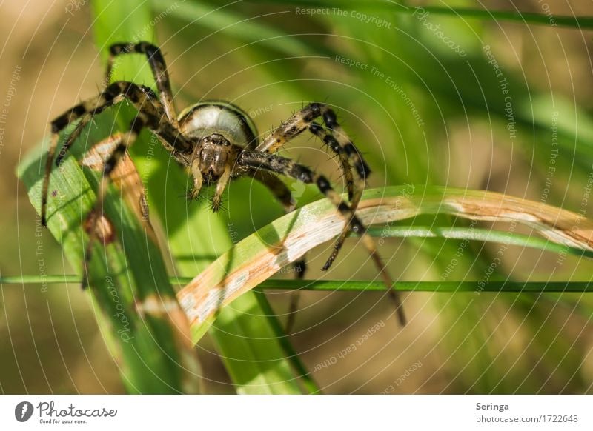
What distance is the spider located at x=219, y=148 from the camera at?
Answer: Depth: 8.9 centimeters.
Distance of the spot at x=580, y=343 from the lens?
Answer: Around 9.2 centimeters.
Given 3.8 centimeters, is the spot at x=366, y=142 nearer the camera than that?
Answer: No.
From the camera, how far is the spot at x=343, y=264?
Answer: Somewhere near 9.2 centimeters.
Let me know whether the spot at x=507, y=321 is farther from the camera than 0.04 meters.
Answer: Yes.
